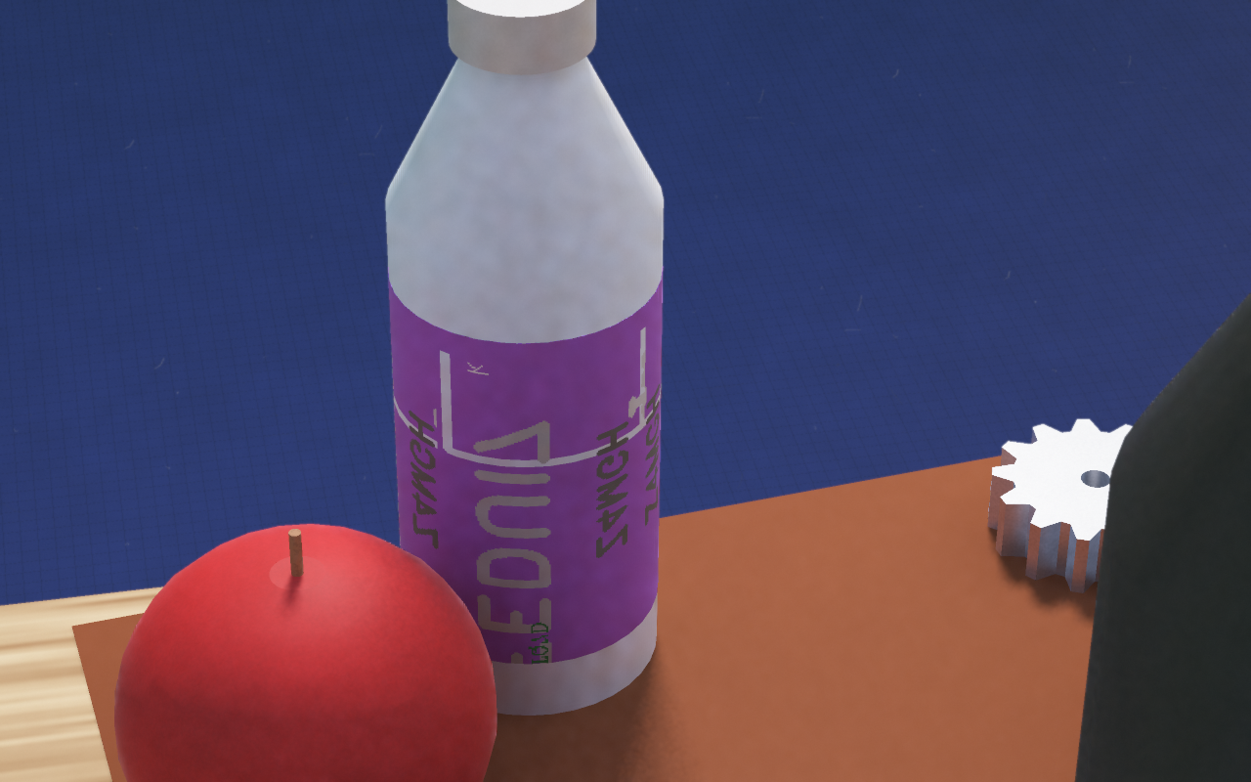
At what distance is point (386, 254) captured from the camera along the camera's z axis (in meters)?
2.285

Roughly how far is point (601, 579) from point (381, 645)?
0.267ft

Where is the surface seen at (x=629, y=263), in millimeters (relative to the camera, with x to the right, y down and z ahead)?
(1, -26, 647)

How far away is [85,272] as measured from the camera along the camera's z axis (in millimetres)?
2263

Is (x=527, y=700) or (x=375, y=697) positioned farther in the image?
(x=527, y=700)

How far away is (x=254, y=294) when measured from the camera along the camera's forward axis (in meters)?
2.240

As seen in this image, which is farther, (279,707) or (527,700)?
(527,700)

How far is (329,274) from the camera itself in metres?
2.263

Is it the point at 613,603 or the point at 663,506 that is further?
the point at 663,506

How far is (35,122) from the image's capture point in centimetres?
243.9

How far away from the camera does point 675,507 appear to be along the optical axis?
2.035 meters

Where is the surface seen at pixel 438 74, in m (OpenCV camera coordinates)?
(-0.149, -0.252, 2.505)

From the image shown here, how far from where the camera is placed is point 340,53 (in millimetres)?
2534

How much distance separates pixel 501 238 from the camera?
0.636m

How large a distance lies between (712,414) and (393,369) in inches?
56.99

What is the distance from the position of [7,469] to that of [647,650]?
1410 mm

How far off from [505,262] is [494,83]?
3.6cm
